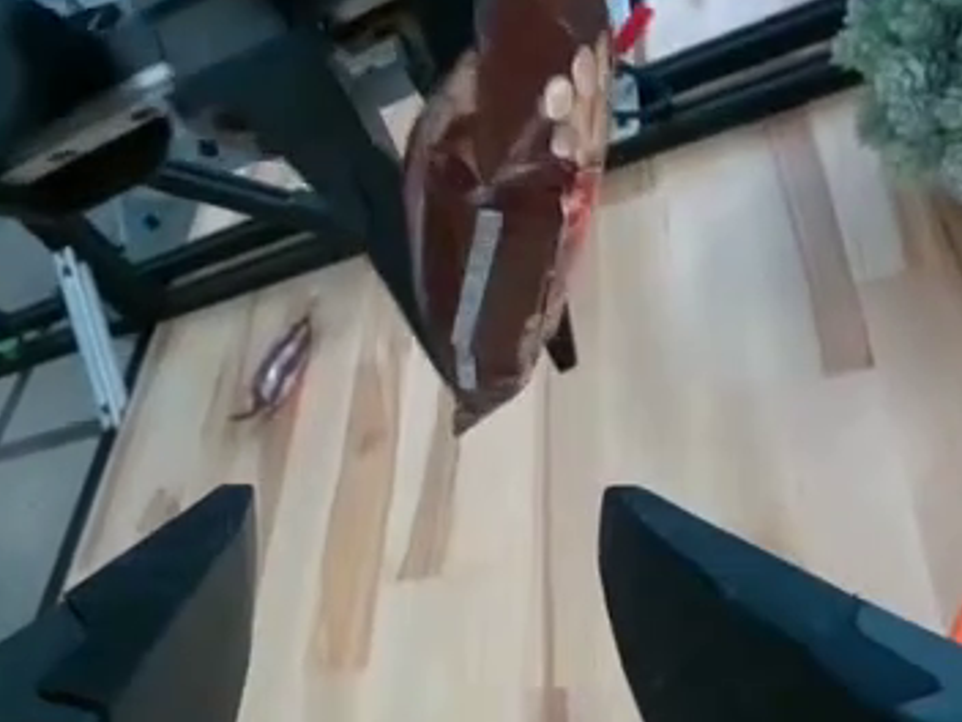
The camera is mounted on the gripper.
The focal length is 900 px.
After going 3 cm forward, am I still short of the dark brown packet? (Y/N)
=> Y.
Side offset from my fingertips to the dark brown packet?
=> 0.9 cm right.
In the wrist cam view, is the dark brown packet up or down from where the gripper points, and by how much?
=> 3.9 cm up.
